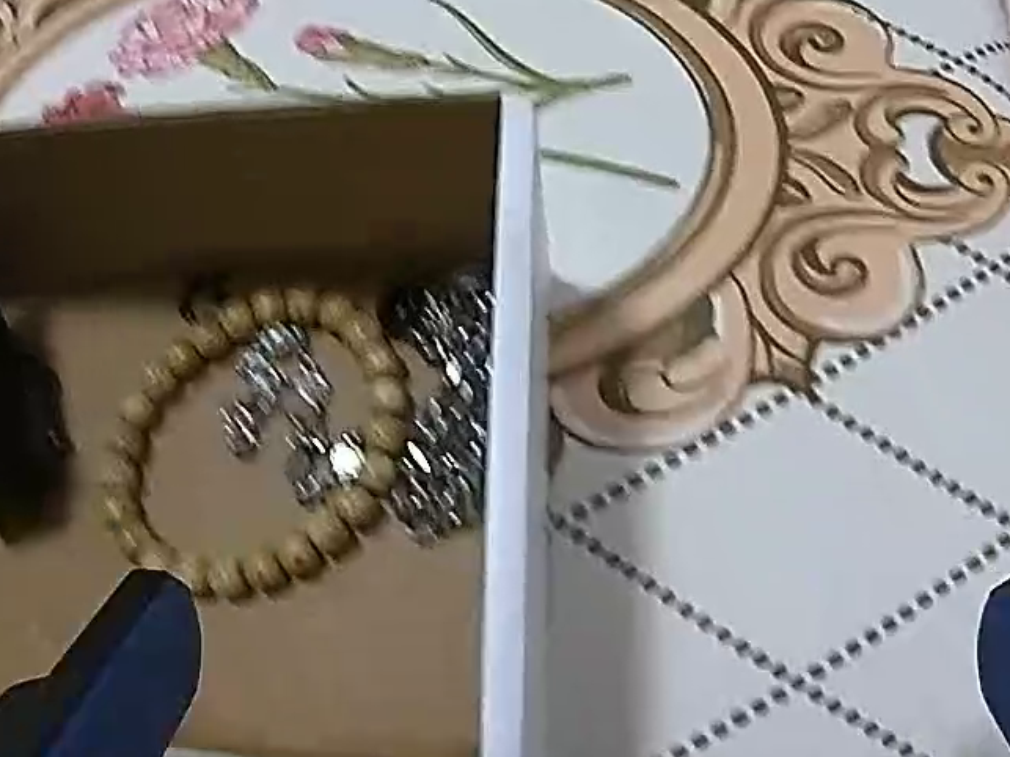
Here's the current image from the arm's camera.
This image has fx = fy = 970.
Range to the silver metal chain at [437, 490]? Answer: approximately 21.1 cm
